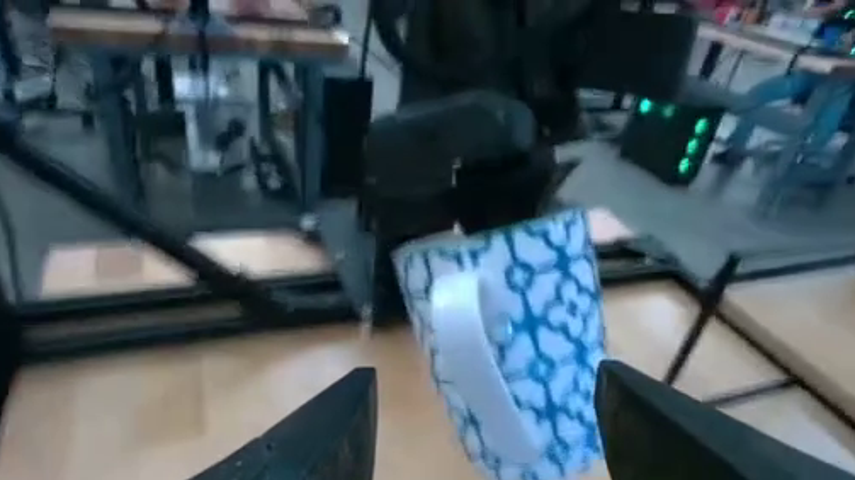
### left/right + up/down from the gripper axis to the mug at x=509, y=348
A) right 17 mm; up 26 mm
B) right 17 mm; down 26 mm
B

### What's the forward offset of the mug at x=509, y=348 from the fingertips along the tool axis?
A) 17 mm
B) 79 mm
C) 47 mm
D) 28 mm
B

